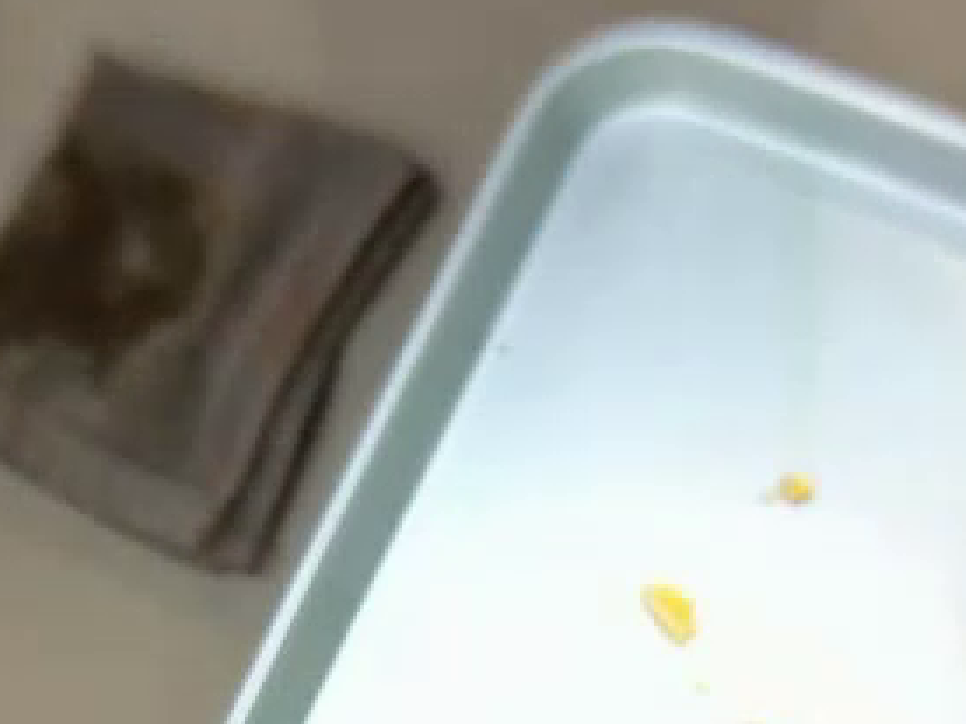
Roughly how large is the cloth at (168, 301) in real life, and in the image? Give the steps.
Physical size ≈ 16.0 cm
Edge pixels: (74, 502), (260, 106)
Size in pixels = √((260 - 74)² + (502 - 106)²) = 438 px
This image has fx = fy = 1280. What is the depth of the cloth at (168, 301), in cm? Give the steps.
Distance = focal length · physical size / size in pixels = 1280 · 16.0 / 438 = 46.8 cm
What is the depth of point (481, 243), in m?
0.409
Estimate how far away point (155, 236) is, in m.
0.461
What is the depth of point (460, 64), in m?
0.449
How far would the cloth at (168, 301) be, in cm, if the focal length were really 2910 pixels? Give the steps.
Distance = focal length · physical size / size in pixels = 2910 · 16.0 / 438 = 106.3 cm
